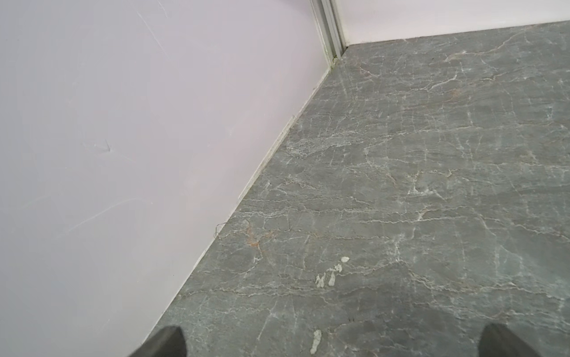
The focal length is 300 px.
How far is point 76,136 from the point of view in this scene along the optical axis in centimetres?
30.6

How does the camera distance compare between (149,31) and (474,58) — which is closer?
(149,31)

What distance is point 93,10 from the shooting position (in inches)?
12.00

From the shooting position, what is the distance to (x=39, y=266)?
295 millimetres

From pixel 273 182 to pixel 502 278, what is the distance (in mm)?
264

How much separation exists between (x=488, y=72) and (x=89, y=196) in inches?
18.90

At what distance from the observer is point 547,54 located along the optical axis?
0.335 meters

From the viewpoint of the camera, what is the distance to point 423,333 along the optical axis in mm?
209

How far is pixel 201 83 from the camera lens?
398mm

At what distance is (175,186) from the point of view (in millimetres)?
385

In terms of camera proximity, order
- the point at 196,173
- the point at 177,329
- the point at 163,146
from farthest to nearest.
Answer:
1. the point at 196,173
2. the point at 163,146
3. the point at 177,329

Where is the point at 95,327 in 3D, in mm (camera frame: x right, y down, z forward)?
(-187, 140, 332)

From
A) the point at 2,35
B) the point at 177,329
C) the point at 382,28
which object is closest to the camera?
the point at 177,329

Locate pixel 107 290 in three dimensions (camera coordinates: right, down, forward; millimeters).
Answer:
(-179, 107, 338)

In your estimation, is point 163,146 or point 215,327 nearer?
point 215,327

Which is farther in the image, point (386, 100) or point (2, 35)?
point (386, 100)

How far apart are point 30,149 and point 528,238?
416 millimetres

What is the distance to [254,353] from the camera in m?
0.258

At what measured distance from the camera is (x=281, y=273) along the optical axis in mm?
297

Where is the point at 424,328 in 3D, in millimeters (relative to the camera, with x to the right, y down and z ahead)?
(104, 104, 210)

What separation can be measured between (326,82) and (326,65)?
0.346 ft

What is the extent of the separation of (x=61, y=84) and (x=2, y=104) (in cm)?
4.3

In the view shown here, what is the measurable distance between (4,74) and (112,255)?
17.2cm
